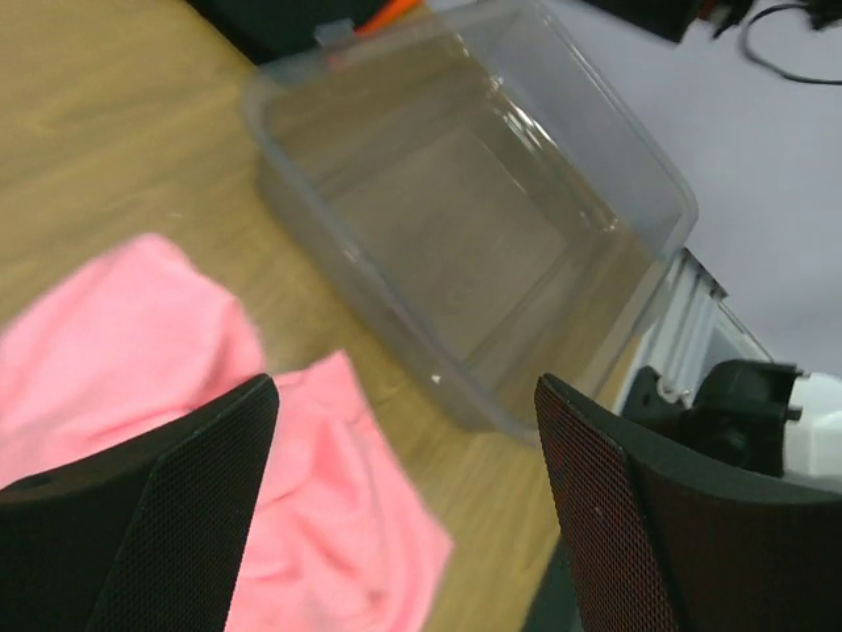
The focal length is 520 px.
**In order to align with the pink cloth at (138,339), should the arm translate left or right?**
Pretty sure it's left.

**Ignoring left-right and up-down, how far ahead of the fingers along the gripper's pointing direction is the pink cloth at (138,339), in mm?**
Something like 64mm.

